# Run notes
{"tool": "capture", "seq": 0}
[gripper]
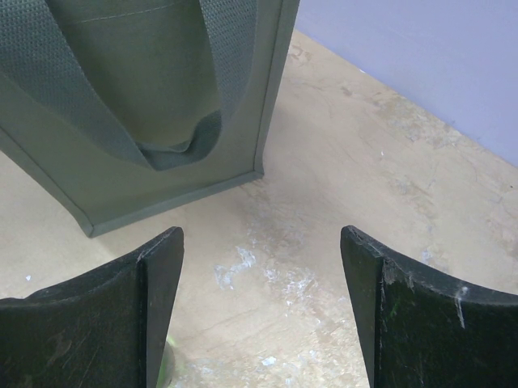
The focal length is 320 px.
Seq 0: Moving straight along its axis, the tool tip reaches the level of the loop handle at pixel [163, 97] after 5.5 inches.
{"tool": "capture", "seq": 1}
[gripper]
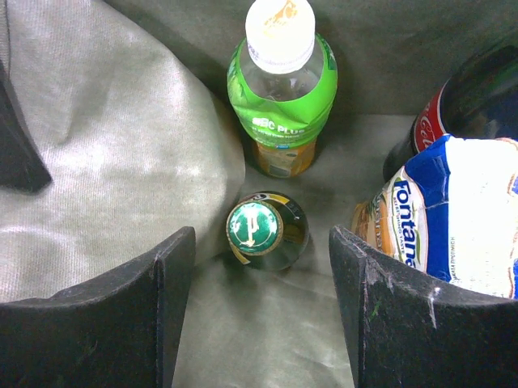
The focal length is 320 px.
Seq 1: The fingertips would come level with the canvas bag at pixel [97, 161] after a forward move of 1.3 inches.
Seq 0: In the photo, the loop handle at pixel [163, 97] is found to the left of the gripper.
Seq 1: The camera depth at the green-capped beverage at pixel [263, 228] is 6.0 inches.
